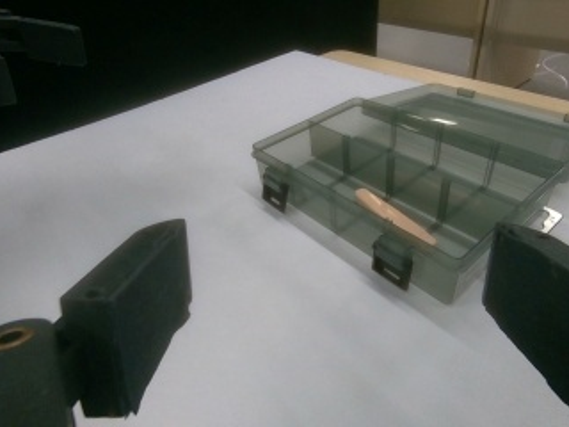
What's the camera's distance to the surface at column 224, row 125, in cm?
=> ~46.5 centimeters
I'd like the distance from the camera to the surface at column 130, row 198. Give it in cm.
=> ~36.4 centimeters
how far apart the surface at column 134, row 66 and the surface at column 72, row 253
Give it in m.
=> ~0.615 meters
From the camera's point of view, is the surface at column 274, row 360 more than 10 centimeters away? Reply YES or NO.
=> YES
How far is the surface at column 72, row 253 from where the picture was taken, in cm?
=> ~31.1 centimeters
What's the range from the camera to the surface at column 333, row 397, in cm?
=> ~19.3 centimeters
